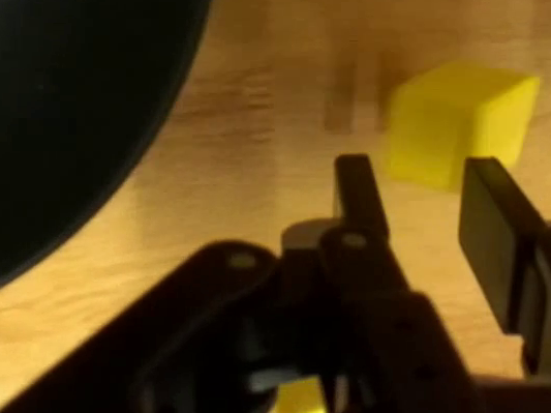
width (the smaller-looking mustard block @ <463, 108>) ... 1.3 inches.
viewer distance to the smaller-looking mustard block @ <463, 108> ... 6.7 inches.
